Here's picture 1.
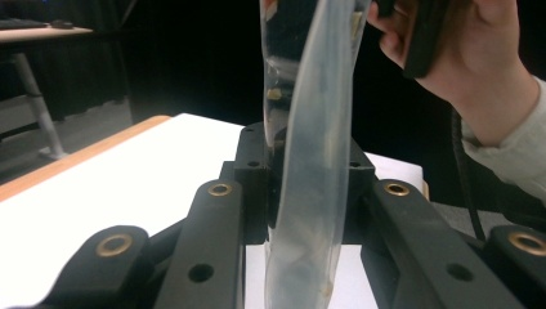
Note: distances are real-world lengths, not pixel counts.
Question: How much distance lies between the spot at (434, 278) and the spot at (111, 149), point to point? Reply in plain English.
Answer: From the spot at (434, 278) to the spot at (111, 149) it is 53.8 cm.

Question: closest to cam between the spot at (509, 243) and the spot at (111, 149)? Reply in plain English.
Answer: Between the spot at (111, 149) and the spot at (509, 243), the nearer to the camera turns out to be the spot at (509, 243).

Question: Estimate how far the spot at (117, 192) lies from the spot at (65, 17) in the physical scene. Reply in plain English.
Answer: The Euclidean distance from the spot at (65, 17) to the spot at (117, 192) measures 219.0 cm.

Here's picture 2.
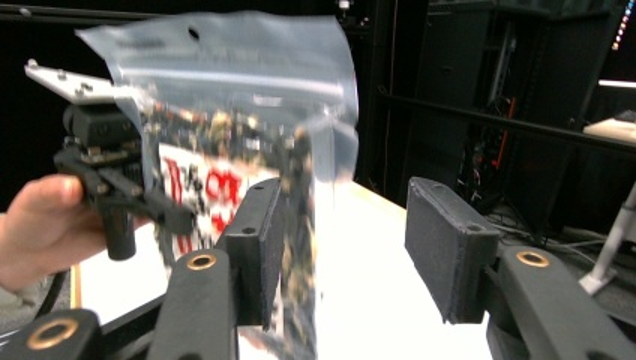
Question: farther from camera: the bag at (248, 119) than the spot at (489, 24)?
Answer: no

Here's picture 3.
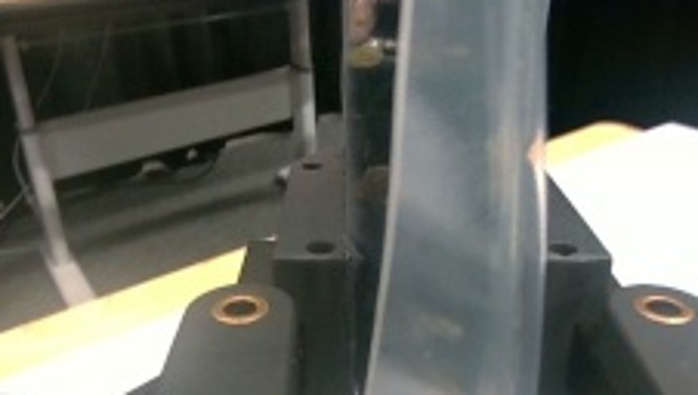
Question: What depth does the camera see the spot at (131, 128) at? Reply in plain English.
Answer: From the lens, the spot at (131, 128) is about 178.9 cm away.

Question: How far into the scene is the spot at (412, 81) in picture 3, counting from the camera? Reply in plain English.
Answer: The distance between the lens and the spot at (412, 81) in picture 3 is 6.7 cm.

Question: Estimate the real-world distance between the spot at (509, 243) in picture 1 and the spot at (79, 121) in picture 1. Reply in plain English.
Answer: distance from the spot at (509, 243) in picture 1 to the spot at (79, 121) in picture 1 is roughly 264.7 cm

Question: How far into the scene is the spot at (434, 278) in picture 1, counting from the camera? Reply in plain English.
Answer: The distance from the camera to the spot at (434, 278) in picture 1 is 4.9 cm.

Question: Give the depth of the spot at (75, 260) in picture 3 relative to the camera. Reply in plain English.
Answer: In camera coordinates, the spot at (75, 260) in picture 3 has a depth of 181.4 cm.

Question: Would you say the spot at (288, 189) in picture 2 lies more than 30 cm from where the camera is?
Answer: no

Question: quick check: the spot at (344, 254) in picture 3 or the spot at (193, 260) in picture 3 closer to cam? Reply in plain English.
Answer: Of the spot at (344, 254) in picture 3 and the spot at (193, 260) in picture 3, the one in front from the camera's view is the spot at (344, 254) in picture 3.

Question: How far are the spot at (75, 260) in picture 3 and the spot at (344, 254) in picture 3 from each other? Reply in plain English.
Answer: Taking depth into account, the spot at (75, 260) in picture 3 and the spot at (344, 254) in picture 3 are 188.4 cm apart.

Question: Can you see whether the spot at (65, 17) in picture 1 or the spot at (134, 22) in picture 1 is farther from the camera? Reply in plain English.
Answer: Between the spot at (65, 17) in picture 1 and the spot at (134, 22) in picture 1, the one lying at greater depth is the spot at (65, 17) in picture 1.

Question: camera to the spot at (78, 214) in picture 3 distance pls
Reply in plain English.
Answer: The spot at (78, 214) in picture 3 appears at a camera distance of 205.4 cm.

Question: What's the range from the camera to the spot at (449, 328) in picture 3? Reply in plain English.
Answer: The spot at (449, 328) in picture 3 appears at a camera distance of 7.2 cm.

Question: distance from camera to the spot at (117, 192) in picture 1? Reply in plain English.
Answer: The distance between the camera and the spot at (117, 192) in picture 1 comes out to 38.8 cm.

